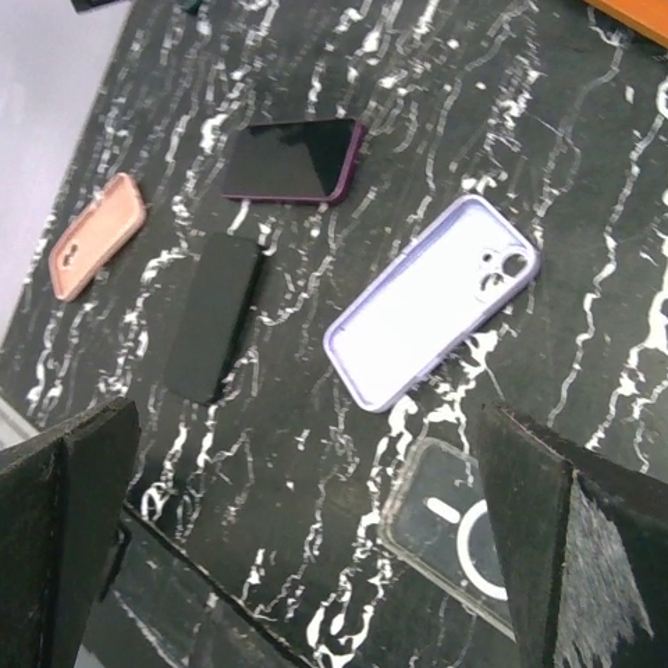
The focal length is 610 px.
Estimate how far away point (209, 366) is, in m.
0.514
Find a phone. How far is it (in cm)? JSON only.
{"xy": [291, 166], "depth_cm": 50.7}
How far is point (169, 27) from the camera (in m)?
0.688
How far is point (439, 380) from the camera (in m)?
0.392
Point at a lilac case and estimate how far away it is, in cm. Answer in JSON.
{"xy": [466, 265], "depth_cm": 39.6}
